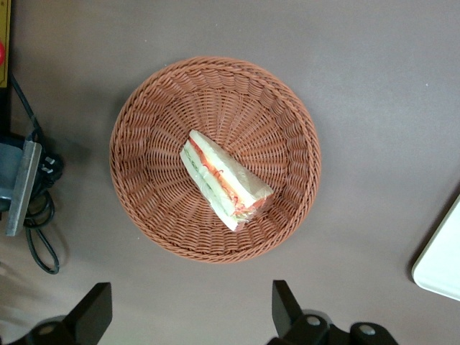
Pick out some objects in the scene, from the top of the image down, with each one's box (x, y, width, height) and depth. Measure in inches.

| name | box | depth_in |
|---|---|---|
| brown wicker basket | [110, 57, 211, 206] | 15.8 |
| wrapped sandwich | [180, 130, 93, 101] | 12.9 |
| white plastic tray | [413, 196, 47, 104] | 18.3 |

